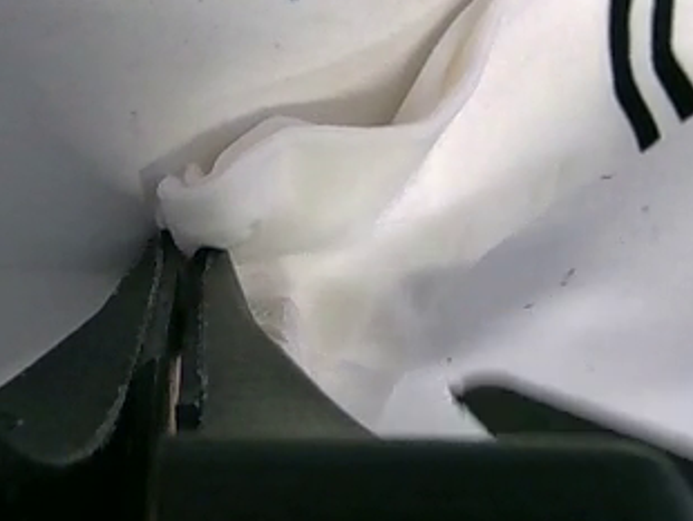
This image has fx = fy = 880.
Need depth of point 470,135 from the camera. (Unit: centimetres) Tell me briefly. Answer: It's roughly 18.5 cm from the lens.
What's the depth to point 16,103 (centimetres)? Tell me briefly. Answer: The depth is 11.4 cm.
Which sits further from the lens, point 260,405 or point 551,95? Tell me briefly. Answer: Point 551,95, I'd say.
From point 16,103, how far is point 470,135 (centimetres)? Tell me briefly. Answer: 10.0 cm
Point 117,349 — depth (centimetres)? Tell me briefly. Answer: 9.4 cm or so.
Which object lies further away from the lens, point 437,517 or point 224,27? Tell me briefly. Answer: Point 224,27 is the farther one.
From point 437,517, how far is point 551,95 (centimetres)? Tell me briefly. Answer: Somewhere around 17.2 cm.
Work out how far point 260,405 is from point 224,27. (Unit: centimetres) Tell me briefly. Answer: About 6.9 cm.
